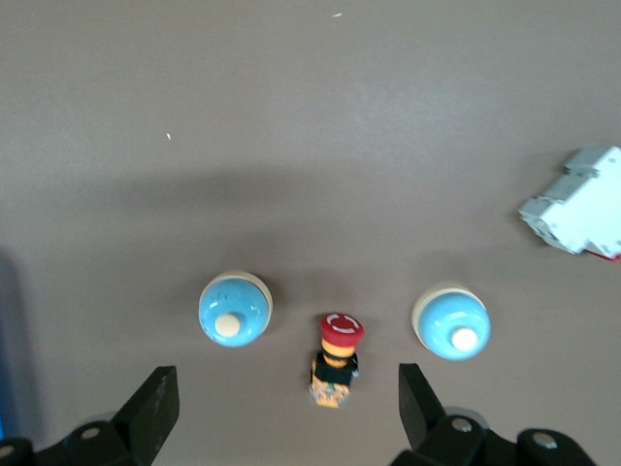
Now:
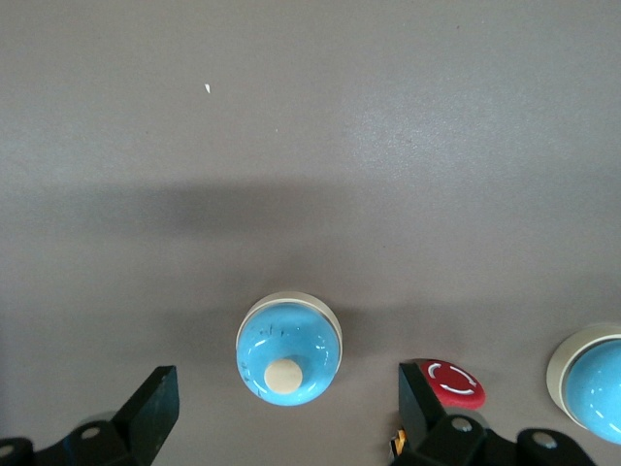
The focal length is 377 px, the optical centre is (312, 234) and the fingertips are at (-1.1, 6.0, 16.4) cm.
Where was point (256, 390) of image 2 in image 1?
[211, 336]
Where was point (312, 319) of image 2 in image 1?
[248, 289]
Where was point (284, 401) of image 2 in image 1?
[229, 342]
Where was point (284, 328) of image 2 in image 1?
[228, 295]
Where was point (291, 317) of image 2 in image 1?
[233, 288]
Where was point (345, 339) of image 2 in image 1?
[274, 301]
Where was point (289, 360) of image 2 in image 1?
[231, 314]
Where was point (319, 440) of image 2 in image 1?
[261, 372]
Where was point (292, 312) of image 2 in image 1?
[234, 284]
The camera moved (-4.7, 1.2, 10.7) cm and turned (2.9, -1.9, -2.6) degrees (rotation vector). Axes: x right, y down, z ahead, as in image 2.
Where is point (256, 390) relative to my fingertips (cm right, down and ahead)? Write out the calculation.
In image 1: (211, 336)
Lens distortion: small
Corrected for the turn = (211, 336) rotated by (-2.9, 1.9, 2.6) degrees = (218, 351)
Parallax in y = 351 - 390 = -39 px
Pixels from centre = 351 - 234 = 117 px
Depth = (focal length × move down - pixels from centre × move ahead) / parallax = (377 × 1.2 - 117 × 10.7) / (-39) = (452.4 - 1251.9) / (-39) = -799.5 / (-39) = 20.5 cm
Right of the camera = (x - centre x) × depth / focal length = (256 - 312) × 20.5 / 377 = -3.0 cm
Down from the camera = (y - centre y) × depth / focal length = (390 - 234) × 20.5 / 377 = 8.5 cm
From the fingertips = (right, down, depth) - fingertips = (-3.0, 8.5, 20.5) - (-1.1, 6.0, 16.4) = (-1.9, 2.5, 4.1) cm
Is that point where the fingertips would close? no
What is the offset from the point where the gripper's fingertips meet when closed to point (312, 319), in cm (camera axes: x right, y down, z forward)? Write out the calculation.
In image 1: (248, 289)
Lens distortion: small
Corrected for the turn = (248, 289) rotated by (-2.9, 1.9, 2.6) degrees = (257, 306)
Parallax in x = 257 - 312 = -55 px
Pixels from centre = 257 - 312 = -55 px
Depth = (focal length × move right - pixels from centre × move ahead) / parallax = (377 × (-4.7) - (-55) × 10.7) / (-55) = (-1771.9 - (-588.5)) / (-55) = -1183.4 / (-55) = 21.5 cm
Right of the camera = (x - centre x) × depth / focal length = (312 - 312) × 21.5 / 377 = 0.0 cm
Down from the camera = (y - centre y) × depth / focal length = (319 - 234) × 21.5 / 377 = 4.8 cm
From the fingertips = (right, down, depth) - fingertips = (0.0, 4.8, 21.5) - (-1.1, 6.0, 16.4) = (1.1, -1.2, 5.1) cm
Is that point where the fingertips would close? no
